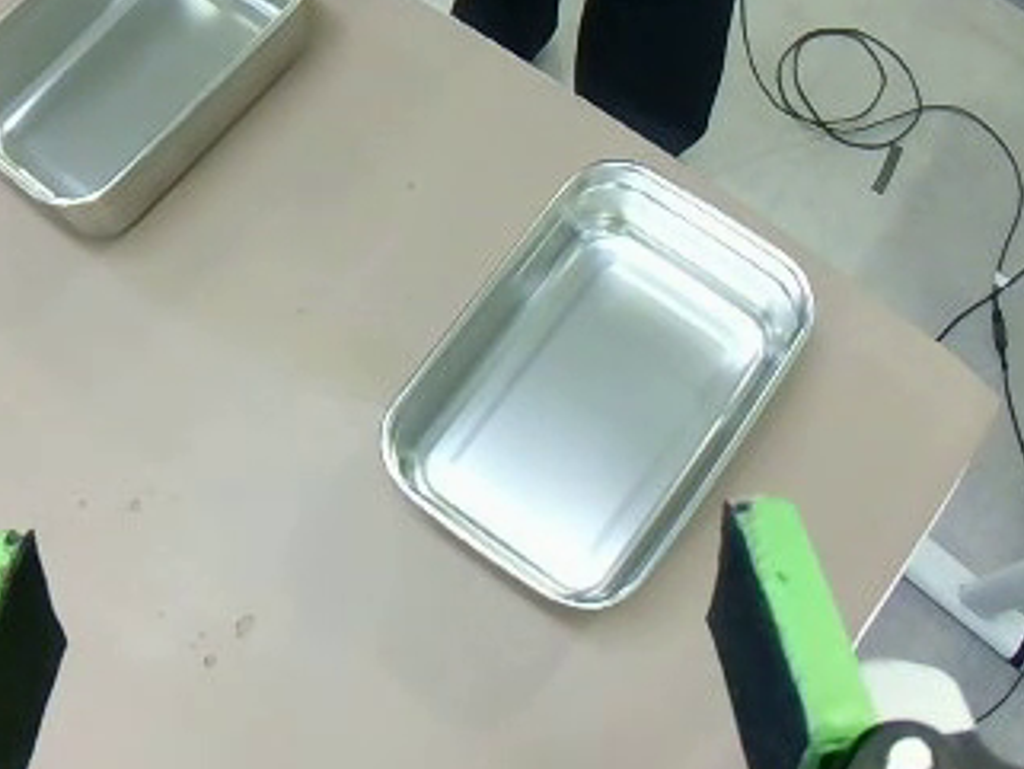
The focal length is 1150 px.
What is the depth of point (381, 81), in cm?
60.5
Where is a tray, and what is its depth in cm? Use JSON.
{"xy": [563, 432], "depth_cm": 52.2}
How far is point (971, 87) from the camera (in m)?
1.585
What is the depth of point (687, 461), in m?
0.510
